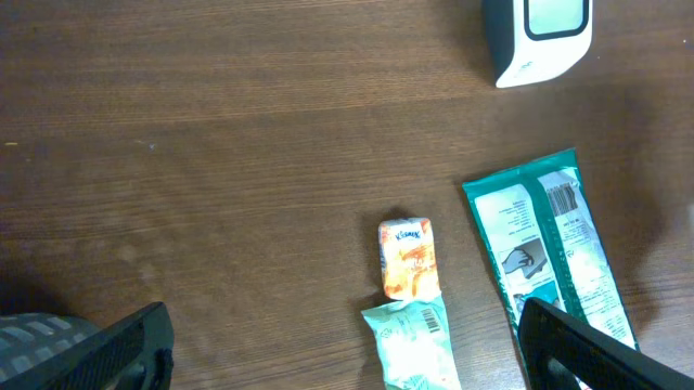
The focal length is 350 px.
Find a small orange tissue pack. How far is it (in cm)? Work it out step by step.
Pixel: (406, 234)
Endpoints: (403, 219), (413, 299)
Size in the image = sqrt((413 - 403)^2 + (299 - 219)^2) = 81 px
Real size: about 8.0 cm
Distance from the camera = focal length * real size / size in the image = 350 * 8.0 / 81 = 34.6 cm
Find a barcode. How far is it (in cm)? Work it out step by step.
Pixel: (562, 198)
Endpoints: (558, 187), (567, 213)
Size in the image = sqrt((567 - 558)^2 + (213 - 187)^2) = 28 px
Real size: about 3.0 cm
Distance from the camera = focal length * real size / size in the image = 350 * 3.0 / 28 = 37.5 cm
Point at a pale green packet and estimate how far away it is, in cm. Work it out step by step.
Pixel: (408, 324)
Endpoints: (379, 355), (449, 341)
Size in the image = sqrt((449 - 379)^2 + (355 - 341)^2) = 71 px
Real size: about 6.8 cm
Distance from the camera = focal length * real size / size in the image = 350 * 6.8 / 71 = 33.5 cm
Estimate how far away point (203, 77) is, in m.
0.365
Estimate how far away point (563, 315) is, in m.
0.083
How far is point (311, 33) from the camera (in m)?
0.386
